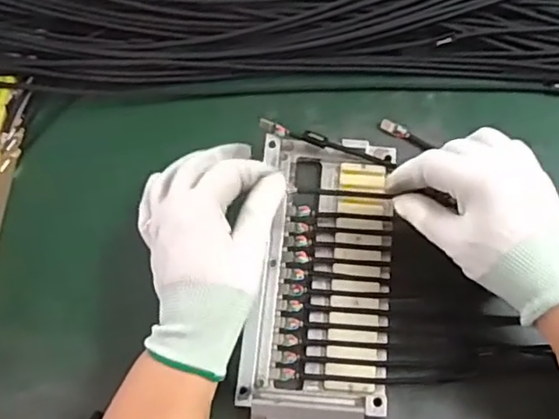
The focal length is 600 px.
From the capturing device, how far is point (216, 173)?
397 mm

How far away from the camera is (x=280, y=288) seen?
42.1cm

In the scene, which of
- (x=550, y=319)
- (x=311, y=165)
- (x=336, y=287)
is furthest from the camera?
(x=311, y=165)

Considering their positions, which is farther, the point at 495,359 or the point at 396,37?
the point at 396,37

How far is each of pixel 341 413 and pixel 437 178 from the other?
0.535ft

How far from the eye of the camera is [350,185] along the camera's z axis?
1.474 ft

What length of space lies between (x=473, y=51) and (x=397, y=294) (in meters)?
0.212

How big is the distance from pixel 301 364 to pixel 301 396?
21mm

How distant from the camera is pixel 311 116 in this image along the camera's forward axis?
487mm

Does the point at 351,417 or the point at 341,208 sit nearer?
the point at 351,417

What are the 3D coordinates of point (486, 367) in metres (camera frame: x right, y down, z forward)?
(0.140, 0.107, 0.388)

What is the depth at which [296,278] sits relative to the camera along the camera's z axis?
0.423 m

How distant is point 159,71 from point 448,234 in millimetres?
267

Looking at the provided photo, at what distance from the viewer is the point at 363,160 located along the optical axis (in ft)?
1.501

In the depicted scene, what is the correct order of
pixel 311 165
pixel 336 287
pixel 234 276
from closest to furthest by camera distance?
pixel 234 276 → pixel 336 287 → pixel 311 165

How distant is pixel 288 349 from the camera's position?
1.321 feet

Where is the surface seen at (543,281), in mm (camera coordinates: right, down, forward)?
(151, 41, 332)

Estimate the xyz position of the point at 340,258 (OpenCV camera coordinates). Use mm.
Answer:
(44, 36, 427)

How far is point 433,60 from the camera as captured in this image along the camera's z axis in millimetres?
490

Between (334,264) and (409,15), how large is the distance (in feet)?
0.693

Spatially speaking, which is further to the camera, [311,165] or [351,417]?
[311,165]

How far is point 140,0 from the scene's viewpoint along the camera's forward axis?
50.0 centimetres

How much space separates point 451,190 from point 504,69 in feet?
0.588
